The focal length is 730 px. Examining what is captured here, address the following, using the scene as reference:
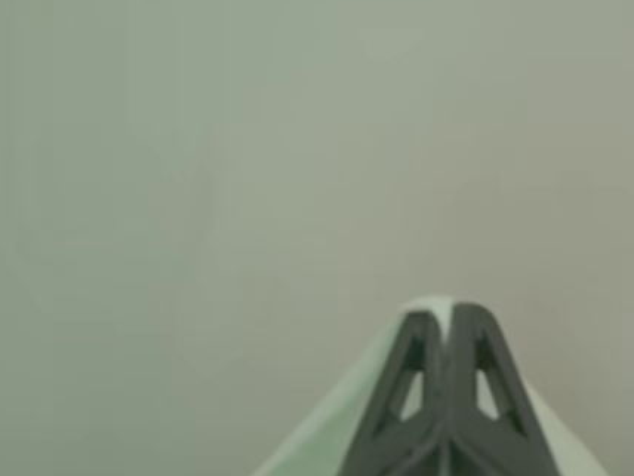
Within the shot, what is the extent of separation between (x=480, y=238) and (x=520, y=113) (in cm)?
5.7

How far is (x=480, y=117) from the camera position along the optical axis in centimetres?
29.3

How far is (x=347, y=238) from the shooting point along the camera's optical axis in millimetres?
306

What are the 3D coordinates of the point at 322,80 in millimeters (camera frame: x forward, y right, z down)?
(281, 2, -60)

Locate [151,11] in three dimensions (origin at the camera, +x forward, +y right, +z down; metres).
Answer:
(0.265, -0.057, -0.079)

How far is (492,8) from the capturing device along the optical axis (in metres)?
0.277

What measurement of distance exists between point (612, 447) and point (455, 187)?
0.596ft

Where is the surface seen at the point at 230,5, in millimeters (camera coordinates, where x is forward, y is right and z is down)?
(267, -30, -83)

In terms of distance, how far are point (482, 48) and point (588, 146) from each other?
0.066m

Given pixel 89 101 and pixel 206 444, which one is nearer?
pixel 89 101

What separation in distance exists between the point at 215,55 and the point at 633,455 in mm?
299

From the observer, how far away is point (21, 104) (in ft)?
0.894

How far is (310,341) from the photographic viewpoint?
322 mm

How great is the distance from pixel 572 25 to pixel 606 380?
0.588 ft

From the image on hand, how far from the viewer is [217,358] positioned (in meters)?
0.319

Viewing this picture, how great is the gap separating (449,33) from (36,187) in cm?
16.5

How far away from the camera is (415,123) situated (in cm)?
29.1

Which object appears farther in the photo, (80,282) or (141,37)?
(80,282)

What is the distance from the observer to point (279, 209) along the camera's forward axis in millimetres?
298

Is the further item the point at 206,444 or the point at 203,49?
the point at 206,444

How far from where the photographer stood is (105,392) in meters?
0.318

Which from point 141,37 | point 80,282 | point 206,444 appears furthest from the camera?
point 206,444

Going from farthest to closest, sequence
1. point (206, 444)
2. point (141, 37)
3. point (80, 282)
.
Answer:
point (206, 444) > point (80, 282) > point (141, 37)
